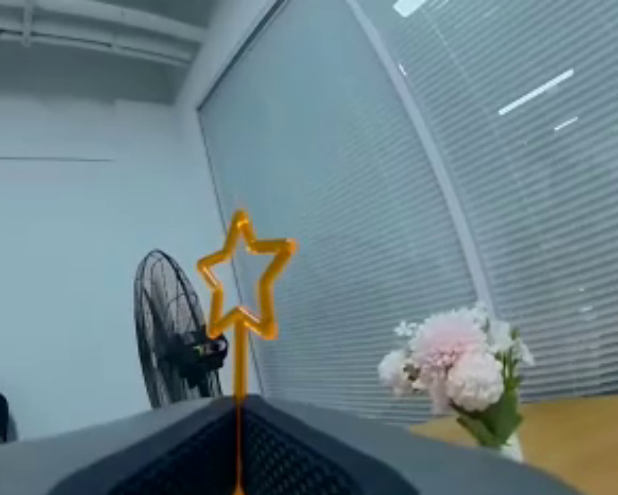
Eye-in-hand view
### how far is it the stick @ (245, 275) to the spot at (196, 177)
Roughly 0.71 m.

### Who's closer to the camera, the stick @ (245, 275) or the spot at (379, 71)?
The spot at (379, 71).

### Say the depth of the spot at (491, 283).
Roughly 0.83 m.

### What is the distance between the camera and the spot at (77, 279)?
Roughly 1.30 m.

